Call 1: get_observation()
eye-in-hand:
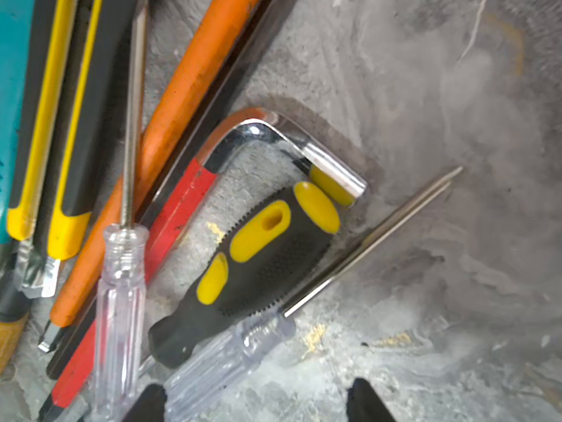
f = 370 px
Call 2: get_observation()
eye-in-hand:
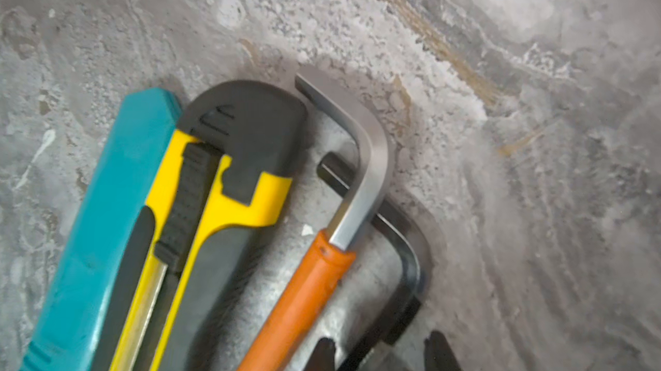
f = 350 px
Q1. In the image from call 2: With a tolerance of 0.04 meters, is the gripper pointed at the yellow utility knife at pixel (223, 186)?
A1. No

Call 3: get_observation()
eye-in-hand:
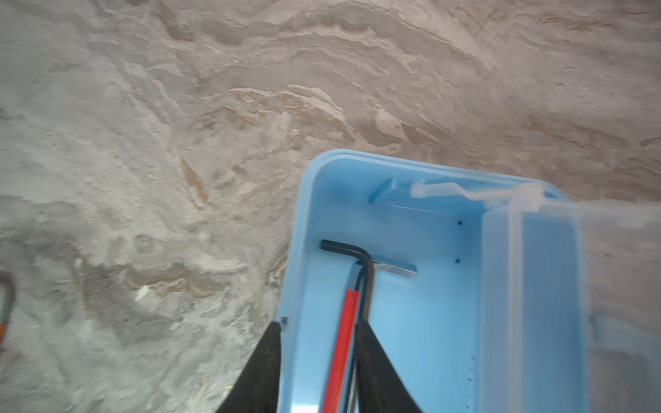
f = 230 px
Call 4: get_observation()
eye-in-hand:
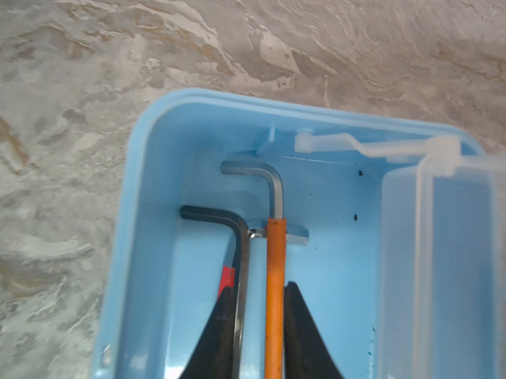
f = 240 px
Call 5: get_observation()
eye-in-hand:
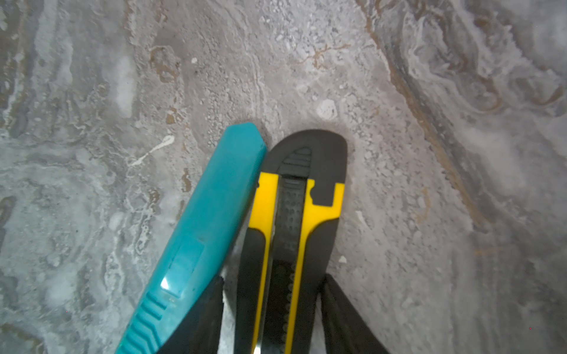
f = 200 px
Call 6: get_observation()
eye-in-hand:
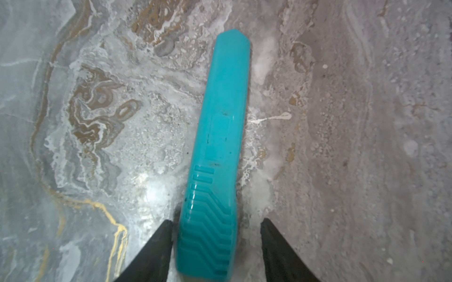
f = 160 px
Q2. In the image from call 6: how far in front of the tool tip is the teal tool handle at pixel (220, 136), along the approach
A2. 0.023 meters

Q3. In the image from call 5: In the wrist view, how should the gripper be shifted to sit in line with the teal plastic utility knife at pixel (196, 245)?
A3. 0.032 meters to the left / 0.019 meters up

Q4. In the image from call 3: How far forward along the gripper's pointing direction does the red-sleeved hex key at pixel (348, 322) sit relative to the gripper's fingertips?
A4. 0.055 meters

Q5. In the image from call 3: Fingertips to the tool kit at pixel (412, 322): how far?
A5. 0.125 meters

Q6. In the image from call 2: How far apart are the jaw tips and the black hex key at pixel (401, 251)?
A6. 0.027 meters

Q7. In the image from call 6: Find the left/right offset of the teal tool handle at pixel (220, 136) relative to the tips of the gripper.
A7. 0.004 meters to the right

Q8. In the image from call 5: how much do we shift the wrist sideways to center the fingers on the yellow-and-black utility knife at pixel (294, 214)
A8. 0.012 meters to the right

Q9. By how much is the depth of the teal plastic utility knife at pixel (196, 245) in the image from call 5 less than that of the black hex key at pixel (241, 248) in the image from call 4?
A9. 0.059 meters

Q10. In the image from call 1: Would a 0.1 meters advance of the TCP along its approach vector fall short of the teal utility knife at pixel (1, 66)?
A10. No

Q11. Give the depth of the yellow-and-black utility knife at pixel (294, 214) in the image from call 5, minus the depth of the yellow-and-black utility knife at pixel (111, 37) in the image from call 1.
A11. -0.036 meters

